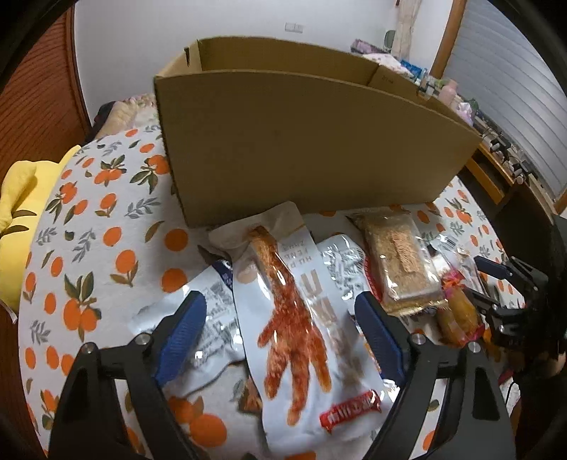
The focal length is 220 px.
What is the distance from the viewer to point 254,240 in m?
0.14

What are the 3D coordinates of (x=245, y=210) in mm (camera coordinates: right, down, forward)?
(-29, -19, 166)

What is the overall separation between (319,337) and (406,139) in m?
0.15

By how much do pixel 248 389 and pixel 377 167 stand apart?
181 mm

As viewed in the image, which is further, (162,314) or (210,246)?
(210,246)

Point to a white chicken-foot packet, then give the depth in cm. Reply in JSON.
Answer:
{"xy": [294, 329], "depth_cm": 11.4}

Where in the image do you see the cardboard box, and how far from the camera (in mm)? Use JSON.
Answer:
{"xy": [305, 142], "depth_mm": 122}

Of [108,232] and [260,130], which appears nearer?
[260,130]

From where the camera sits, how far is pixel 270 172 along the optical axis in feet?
0.45

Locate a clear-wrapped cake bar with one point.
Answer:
(397, 269)

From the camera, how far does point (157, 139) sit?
0.23 m

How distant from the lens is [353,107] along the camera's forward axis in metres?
0.10

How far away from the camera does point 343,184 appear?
0.17 m

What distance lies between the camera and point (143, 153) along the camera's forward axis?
0.21 m

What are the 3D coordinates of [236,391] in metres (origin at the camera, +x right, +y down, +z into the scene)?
(-0.028, 0.096, 0.107)

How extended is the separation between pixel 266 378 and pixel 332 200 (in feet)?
0.48

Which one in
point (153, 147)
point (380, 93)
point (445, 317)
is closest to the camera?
point (380, 93)

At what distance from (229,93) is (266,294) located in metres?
0.11

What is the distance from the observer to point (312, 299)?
0.419ft

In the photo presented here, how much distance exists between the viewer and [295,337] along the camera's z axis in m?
0.11
